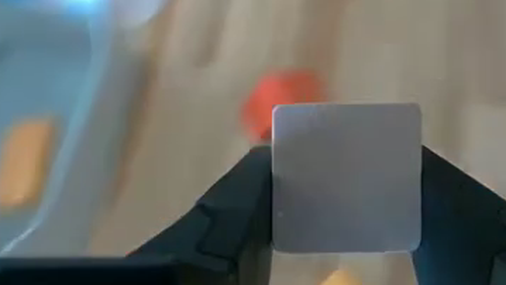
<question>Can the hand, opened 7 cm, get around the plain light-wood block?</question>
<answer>yep</answer>
